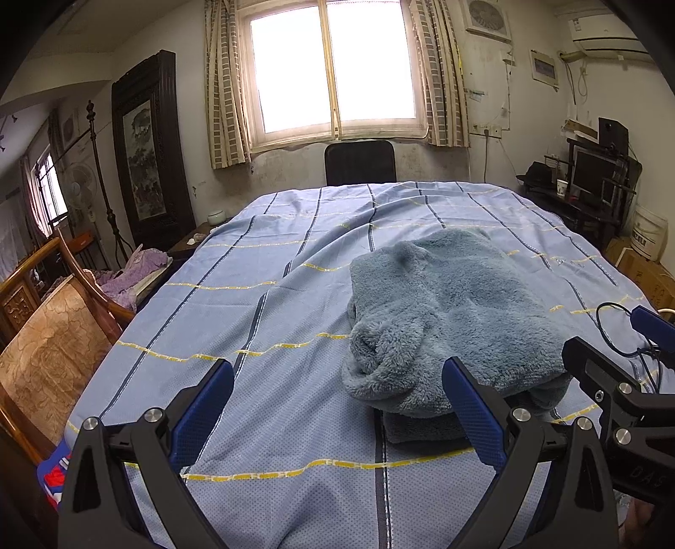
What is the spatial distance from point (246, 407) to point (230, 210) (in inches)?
67.15

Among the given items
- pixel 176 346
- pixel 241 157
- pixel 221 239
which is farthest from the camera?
pixel 241 157

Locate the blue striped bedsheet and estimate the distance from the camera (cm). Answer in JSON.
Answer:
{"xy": [262, 304], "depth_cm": 32.7}

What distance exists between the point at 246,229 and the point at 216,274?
203mm

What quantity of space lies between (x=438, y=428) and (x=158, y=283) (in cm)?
160.9

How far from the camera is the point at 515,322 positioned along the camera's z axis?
14.7 centimetres

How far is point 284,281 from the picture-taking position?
1.185 feet

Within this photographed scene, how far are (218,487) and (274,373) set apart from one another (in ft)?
0.415

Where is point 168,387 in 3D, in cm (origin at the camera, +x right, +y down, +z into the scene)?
(-18.6, 11.0, 22.5)

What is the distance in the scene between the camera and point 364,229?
0.516 meters

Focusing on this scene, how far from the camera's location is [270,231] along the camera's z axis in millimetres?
574

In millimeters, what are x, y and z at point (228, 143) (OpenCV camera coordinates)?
(-643, -837, 1244)

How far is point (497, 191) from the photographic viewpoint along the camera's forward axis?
0.706m

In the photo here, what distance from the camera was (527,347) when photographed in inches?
5.00

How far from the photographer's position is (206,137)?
1350 mm

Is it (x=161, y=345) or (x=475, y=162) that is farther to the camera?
(x=475, y=162)

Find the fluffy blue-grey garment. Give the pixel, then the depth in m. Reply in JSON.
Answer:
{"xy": [447, 321], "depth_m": 0.181}

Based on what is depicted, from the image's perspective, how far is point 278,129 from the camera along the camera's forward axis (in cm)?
143.6

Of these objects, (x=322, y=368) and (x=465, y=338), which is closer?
(x=465, y=338)
